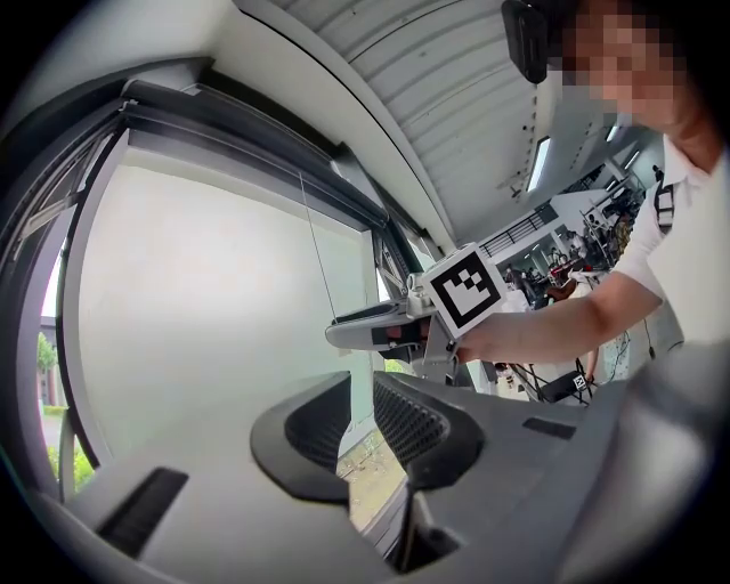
From the viewpoint of this photo, the point at [434, 164] is 159 centimeters away.
With the point at [274, 142] set to zero depth, the point at [357, 403] sits at 27 centimeters.
Along the camera's viewing axis, the point at [354, 329] is 19 centimeters out.
The point at [395, 383] sits 9 centimeters from the camera.
